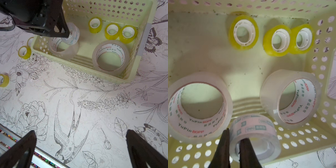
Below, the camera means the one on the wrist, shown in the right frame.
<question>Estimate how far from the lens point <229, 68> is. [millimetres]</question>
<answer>~166mm.</answer>
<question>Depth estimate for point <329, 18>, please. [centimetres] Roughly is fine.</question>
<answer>~17cm.</answer>
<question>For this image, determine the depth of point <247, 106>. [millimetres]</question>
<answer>~198mm.</answer>
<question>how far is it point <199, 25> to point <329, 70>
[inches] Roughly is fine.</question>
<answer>~9in.</answer>
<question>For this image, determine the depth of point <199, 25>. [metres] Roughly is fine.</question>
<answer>~0.13m.</answer>
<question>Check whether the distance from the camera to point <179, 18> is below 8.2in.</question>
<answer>Yes.</answer>
